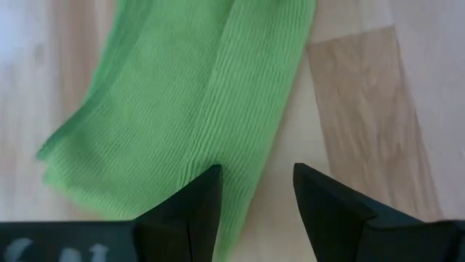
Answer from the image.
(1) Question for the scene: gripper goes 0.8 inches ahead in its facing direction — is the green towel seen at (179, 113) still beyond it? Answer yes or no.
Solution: yes
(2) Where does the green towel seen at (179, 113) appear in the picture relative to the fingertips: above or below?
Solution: In the picture, the green towel seen at (179, 113) is above the fingertips.
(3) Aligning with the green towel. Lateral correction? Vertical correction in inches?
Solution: It needs 1.6 inches left and 0.8 inches up.
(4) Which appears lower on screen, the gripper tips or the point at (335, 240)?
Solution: The point at (335, 240) is lower in the picture.
